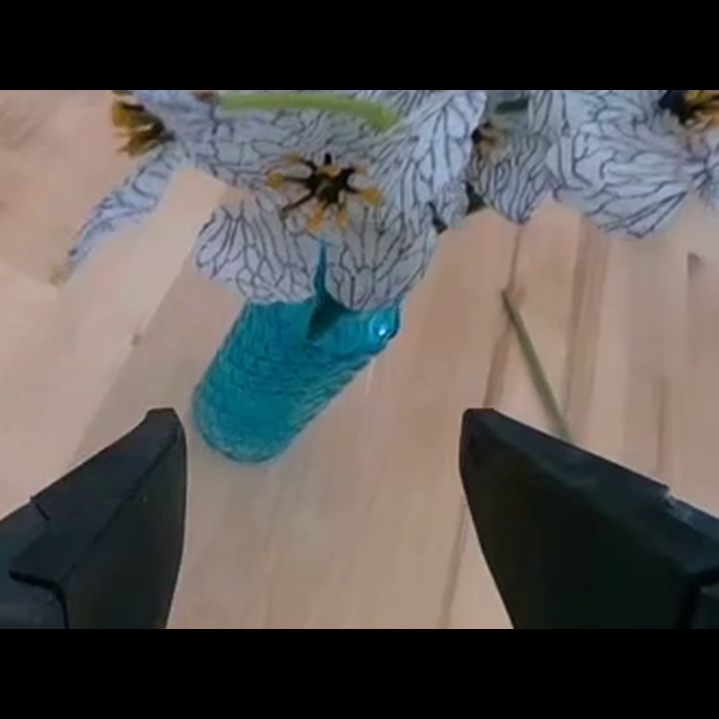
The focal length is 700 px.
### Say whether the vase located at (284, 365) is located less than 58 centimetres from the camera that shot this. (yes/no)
yes

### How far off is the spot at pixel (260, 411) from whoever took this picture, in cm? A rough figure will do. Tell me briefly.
30 centimetres from the camera.

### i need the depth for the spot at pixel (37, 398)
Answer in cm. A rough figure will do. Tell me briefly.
31 centimetres, roughly.

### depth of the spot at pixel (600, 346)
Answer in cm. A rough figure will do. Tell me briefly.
The camera is 49 centimetres from the spot at pixel (600, 346).

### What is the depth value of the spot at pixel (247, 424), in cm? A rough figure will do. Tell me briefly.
Maybe 31 centimetres.

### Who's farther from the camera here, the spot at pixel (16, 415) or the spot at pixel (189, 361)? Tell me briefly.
Probably the spot at pixel (189, 361).

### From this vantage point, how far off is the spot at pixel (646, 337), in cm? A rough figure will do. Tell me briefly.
The camera is 51 centimetres from the spot at pixel (646, 337).

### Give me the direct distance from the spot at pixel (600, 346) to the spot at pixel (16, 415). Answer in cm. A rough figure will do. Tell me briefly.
Just about 37 centimetres.

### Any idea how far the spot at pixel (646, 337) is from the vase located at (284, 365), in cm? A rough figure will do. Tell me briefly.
~33 centimetres

